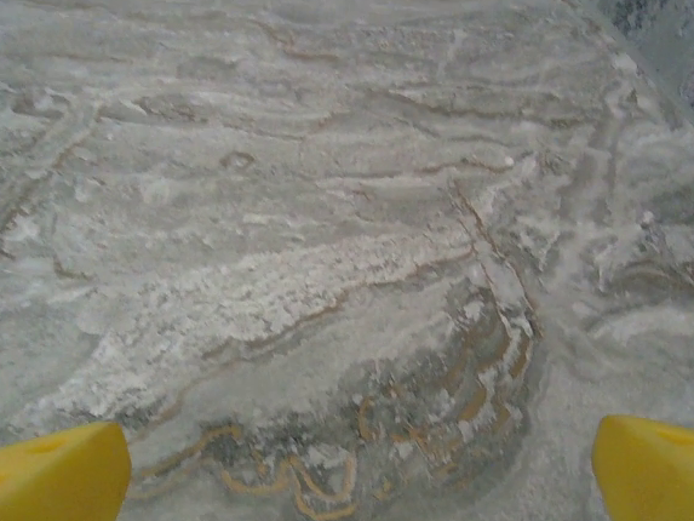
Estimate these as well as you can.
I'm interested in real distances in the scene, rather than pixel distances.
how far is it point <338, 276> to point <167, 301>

approximately 6.1 cm

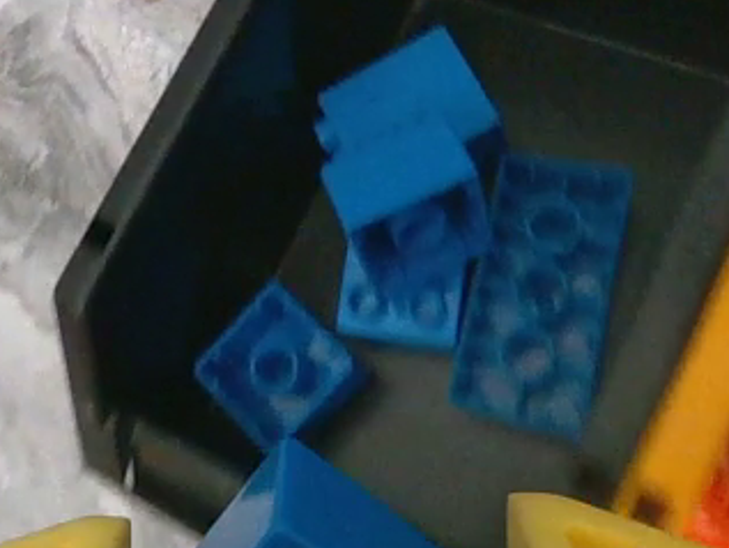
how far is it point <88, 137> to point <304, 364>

approximately 12.4 cm

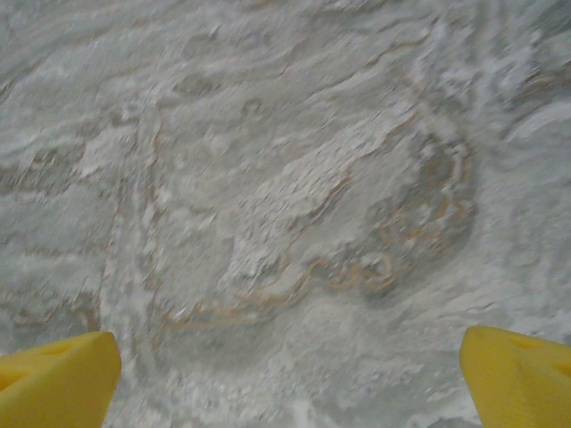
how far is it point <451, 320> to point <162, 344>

approximately 16.5 cm

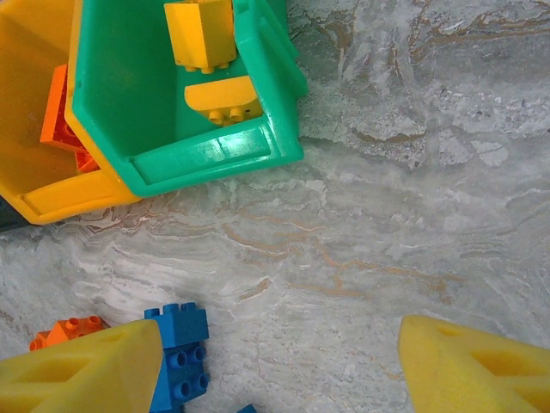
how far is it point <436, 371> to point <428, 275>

approximately 10.1 cm

